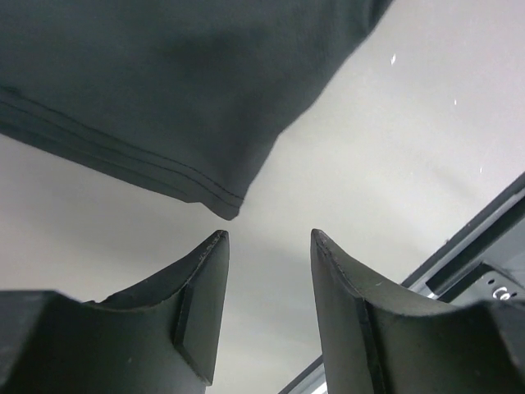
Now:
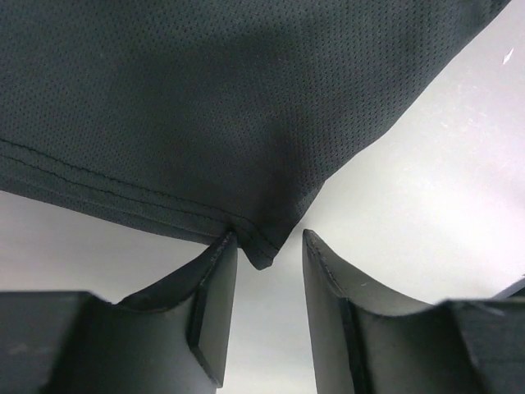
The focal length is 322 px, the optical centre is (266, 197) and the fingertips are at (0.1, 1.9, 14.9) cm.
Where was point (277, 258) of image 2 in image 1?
[243, 208]
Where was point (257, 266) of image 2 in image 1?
[226, 217]
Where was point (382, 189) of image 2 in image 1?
[316, 154]
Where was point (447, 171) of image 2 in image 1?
[366, 143]
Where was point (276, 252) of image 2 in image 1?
[241, 202]
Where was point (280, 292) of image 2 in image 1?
[248, 245]
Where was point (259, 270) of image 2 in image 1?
[228, 220]
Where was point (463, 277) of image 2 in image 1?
[396, 239]
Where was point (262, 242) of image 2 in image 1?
[228, 197]
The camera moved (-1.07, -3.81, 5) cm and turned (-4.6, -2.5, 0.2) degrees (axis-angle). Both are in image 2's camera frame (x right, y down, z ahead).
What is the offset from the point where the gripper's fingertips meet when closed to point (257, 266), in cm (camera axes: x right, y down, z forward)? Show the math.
Same point in image 1: (226, 217)
Lens distortion: small
Without the rotation = (226, 217) rotated by (4.6, 2.5, -0.2) degrees = (240, 191)
Disparity in y = 191 − 266 = -75 px
Pixels from centre = 191 − 197 = -6 px
Depth = (focal length × move down − pixels from centre × move ahead) ÷ disparity = (322 × (-3.81) − (-6) × 5) ÷ (-75) = (-1226.82 − (-30)) ÷ (-75) = -1196.82 ÷ (-75) = 16.0 cm
Right of the camera = (x − centre x) × depth ÷ focal length = (257 − 266) × 16.0 ÷ 322 = -0.4 cm
Down from the camera = (y − centre y) × depth ÷ focal length = (266 − 197) × 16.0 ÷ 322 = 3.4 cm
Offset = (right, down, depth) − fingertips = (-0.4, 3.4, 16.0) − (0.1, 1.9, 14.9) = (-0.5, 1.5, 1.1) cm
Is that point where the fingertips would close? maybe
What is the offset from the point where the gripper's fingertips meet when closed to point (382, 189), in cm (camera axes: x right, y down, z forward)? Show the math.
Same point in image 1: (316, 154)
Lens distortion: small
Without the rotation = (316, 154) rotated by (4.6, 2.5, -0.2) degrees = (331, 127)
Disparity in y = 127 − 189 = -62 px
Pixels from centre = 127 − 197 = -70 px
Depth = (focal length × move down − pixels from centre × move ahead) ÷ disparity = (322 × (-3.81) − (-70) × 5) ÷ (-62) = (-1226.82 − (-350)) ÷ (-62) = -876.82 ÷ (-62) = 14.1 cm
Right of the camera = (x − centre x) × depth ÷ focal length = (382 − 266) × 14.1 ÷ 322 = 5.1 cm
Down from the camera = (y − centre y) × depth ÷ focal length = (189 − 197) × 14.1 ÷ 322 = -0.4 cm
Offset = (right, down, depth) − fingertips = (5.1, -0.4, 14.1) − (0.1, 1.9, 14.9) = (5.0, -2.3, -0.8) cm
Is that point where the fingertips would close? no
